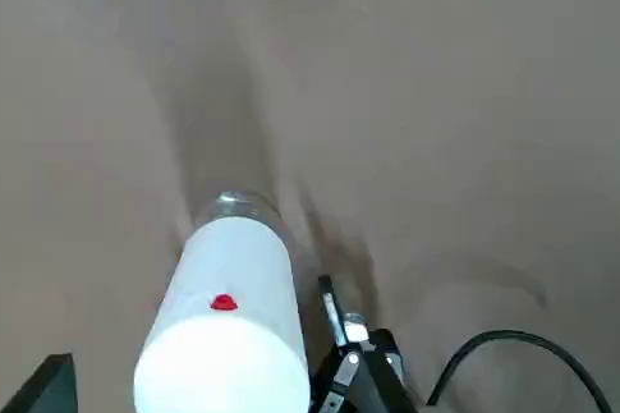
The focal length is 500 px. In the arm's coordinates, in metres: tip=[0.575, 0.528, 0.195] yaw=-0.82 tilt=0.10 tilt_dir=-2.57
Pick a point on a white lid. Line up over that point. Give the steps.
White lid: pixel (223, 333)
Going straight down, the gripper lands at: (221, 355)
Offset right in the image ≈ 0.001 m
Offset up in the image ≈ 0.011 m
Image right, in the arm's axes = (cos(yaw), sin(yaw)) = (cos(-0.82), sin(-0.82)) = (0.682, -0.731)
Image up, in the arm's axes = (-sin(yaw), cos(yaw)) = (0.731, 0.682)
Move = offset right × image right + offset up × image up = 0.001 × (0.682, -0.731) + 0.011 × (0.731, 0.682) = (0.009, 0.007) m
New position = tip + move = (0.575, 0.528) + (0.009, 0.007) = (0.584, 0.535) m
Distance to move = √(0.009² + 0.007²) = 0.011 m
Already lined up (within 0.02 m)? 0.011 < 0.02, so yes
